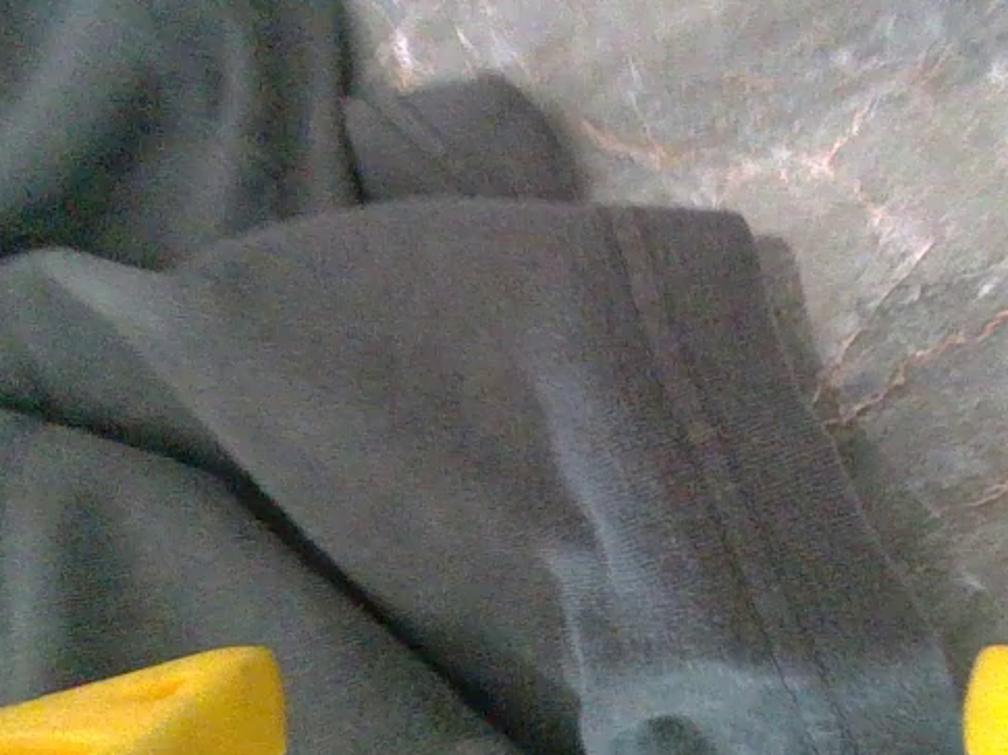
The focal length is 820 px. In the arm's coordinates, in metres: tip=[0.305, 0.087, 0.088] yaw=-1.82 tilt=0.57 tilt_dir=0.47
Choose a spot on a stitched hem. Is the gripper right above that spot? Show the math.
Stitched hem: at (655, 510)
Where the gripper would land: (707, 602)
Gap right in the image ≈ -0.009 m
Gap up in the image ≈ 0.013 m
Image right, in the arm's axes = (cos(yaw), sin(yaw)) = (cos(-1.82), sin(-1.82)) = (-0.247, -0.969)
Image up, in the arm's axes = (-sin(yaw), cos(yaw)) = (0.969, -0.247)
Move = gap right × image right + gap up × image up = -0.009 × (-0.247, -0.969) + 0.013 × (0.969, -0.247) = (0.015, 0.006) m
Goal = tip + move = (0.305, 0.087) + (0.015, 0.006) = (0.320, 0.093) m
Distance to move = √(0.015² + 0.006²) = 0.016 m
Lined up (within 0.02 m)? 0.016 < 0.02, so yes
